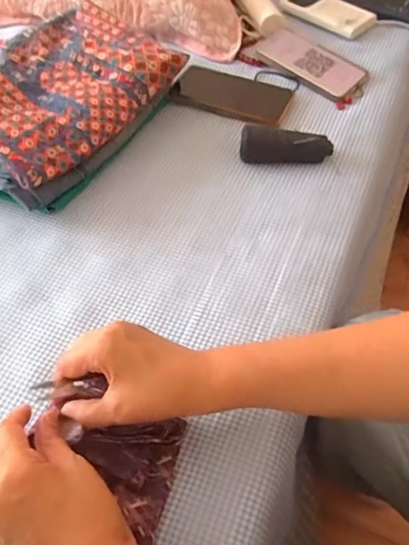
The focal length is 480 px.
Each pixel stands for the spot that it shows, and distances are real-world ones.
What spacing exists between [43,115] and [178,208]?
0.193 metres

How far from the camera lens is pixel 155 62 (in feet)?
2.044

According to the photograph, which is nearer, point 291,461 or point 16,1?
point 291,461

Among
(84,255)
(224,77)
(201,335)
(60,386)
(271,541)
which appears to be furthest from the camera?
(224,77)

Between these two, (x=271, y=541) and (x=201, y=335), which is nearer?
(x=271, y=541)

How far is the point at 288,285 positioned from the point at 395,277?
0.755 m

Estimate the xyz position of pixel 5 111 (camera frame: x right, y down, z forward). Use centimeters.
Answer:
(-23.1, -18.7, 55.4)

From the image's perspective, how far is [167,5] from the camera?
751 millimetres

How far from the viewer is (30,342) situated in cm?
46.5

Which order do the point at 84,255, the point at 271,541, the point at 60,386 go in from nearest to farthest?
the point at 60,386
the point at 271,541
the point at 84,255

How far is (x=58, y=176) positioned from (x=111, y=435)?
1.028ft

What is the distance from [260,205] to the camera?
0.575 m

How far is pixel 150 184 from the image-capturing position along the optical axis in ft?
1.984

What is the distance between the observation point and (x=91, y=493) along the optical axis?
0.984 ft

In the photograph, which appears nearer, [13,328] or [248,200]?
[13,328]

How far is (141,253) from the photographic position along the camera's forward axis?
53.2 cm

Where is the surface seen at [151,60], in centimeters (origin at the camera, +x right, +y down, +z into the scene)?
(-6.9, -27.2, 62.4)

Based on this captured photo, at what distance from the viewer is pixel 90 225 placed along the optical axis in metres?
0.549

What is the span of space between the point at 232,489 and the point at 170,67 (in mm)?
511

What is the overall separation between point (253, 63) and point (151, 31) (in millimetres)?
182

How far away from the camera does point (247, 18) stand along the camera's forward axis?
79.6 centimetres

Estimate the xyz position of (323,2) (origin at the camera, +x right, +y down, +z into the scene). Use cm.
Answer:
(19.0, -43.4, 80.5)

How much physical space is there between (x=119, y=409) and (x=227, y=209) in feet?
1.017
